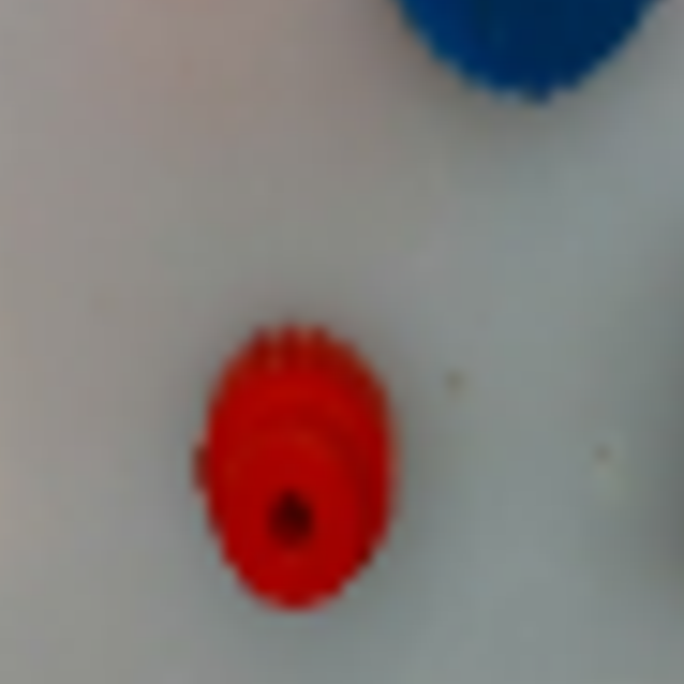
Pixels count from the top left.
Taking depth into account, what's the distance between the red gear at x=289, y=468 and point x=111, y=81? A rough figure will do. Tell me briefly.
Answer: approx 130 millimeters
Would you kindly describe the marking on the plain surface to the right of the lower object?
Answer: A couple of small dark specks
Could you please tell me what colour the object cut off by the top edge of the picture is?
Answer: It is dark blue.
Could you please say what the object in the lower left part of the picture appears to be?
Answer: It appears to be a red plastic gear with a dark hole in its raised centre.
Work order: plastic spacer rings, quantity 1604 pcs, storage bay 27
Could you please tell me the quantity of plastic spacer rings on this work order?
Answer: The quantity listed is 1604 pcs.
